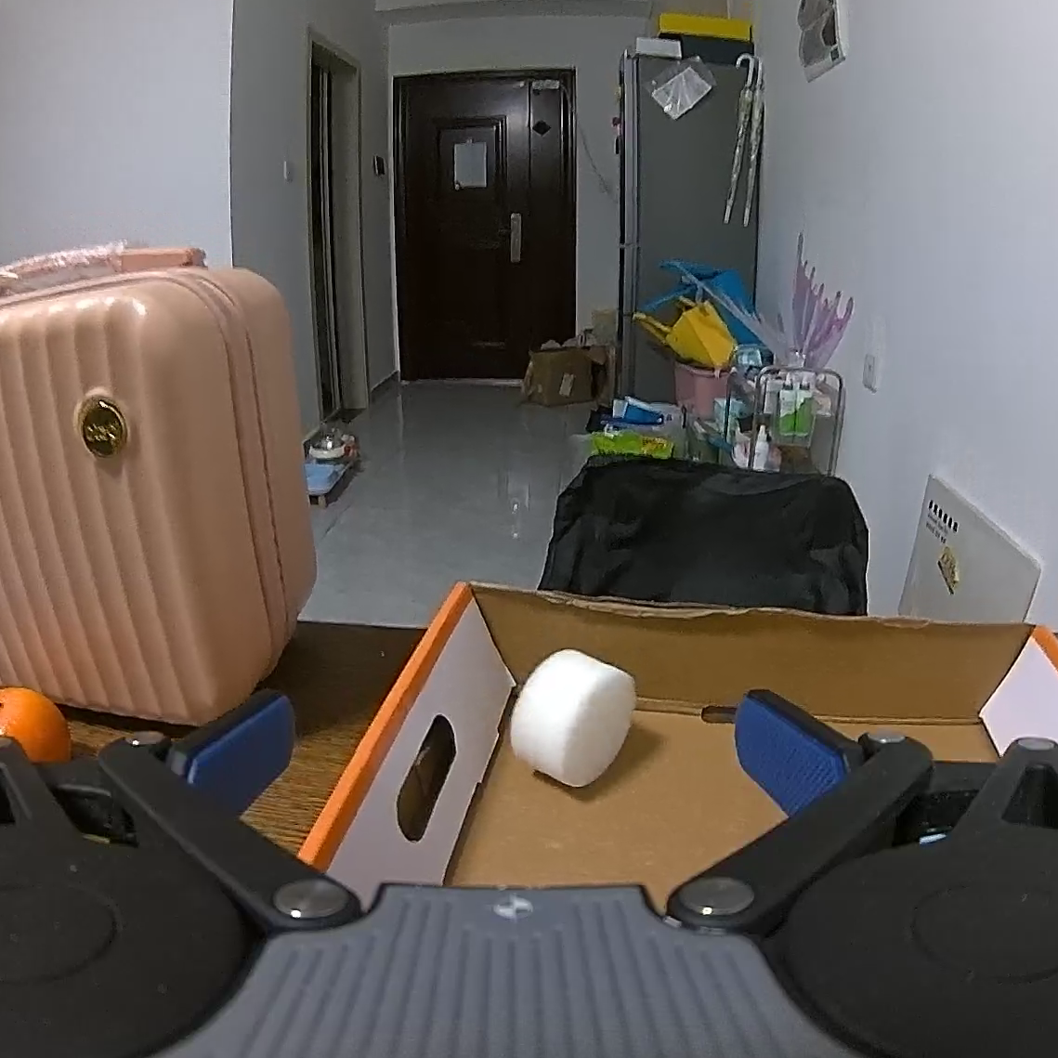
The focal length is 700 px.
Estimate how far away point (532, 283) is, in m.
4.391
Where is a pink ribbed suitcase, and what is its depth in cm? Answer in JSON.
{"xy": [68, 455], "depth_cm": 27.1}
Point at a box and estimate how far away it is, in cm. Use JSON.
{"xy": [677, 803], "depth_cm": 30.9}
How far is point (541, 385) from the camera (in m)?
4.038
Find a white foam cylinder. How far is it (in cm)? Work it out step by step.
Pixel: (574, 707)
Edges: (546, 774), (596, 659)
Span in the image = √((596 − 546)² + (774 − 659)²) = 125 px
True span ≈ 5.8 cm
Depth = focal length × true span / span in the image = 700 × 5.8 / 125 = 32.5 cm
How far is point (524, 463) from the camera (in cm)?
306.9
